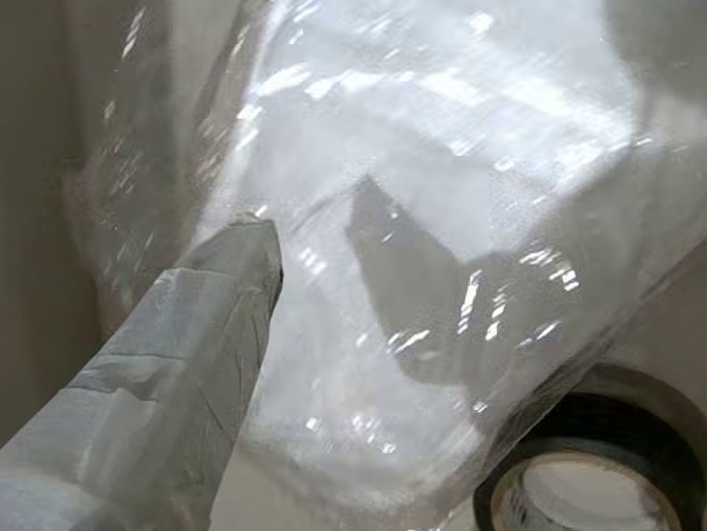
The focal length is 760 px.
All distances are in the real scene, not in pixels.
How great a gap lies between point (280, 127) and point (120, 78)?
0.052 meters

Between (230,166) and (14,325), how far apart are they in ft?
0.360

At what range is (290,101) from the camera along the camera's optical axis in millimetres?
195

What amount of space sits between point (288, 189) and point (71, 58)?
72 millimetres

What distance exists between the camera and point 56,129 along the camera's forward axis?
0.774ft

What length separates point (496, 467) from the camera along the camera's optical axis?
207mm

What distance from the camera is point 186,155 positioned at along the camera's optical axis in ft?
0.701

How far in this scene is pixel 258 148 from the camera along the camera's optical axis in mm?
202

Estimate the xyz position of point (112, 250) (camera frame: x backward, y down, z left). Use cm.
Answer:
(-24.8, -0.4, 7.2)

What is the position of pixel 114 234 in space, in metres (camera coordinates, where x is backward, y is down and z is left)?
(-0.244, -0.009, 0.070)

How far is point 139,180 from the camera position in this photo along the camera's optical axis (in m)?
0.229

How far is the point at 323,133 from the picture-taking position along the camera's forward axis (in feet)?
0.646

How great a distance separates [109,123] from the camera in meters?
0.229

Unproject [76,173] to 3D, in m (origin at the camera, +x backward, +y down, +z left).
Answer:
(-0.242, -0.027, 0.080)

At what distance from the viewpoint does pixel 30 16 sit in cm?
21.9

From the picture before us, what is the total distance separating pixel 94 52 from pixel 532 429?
0.157m
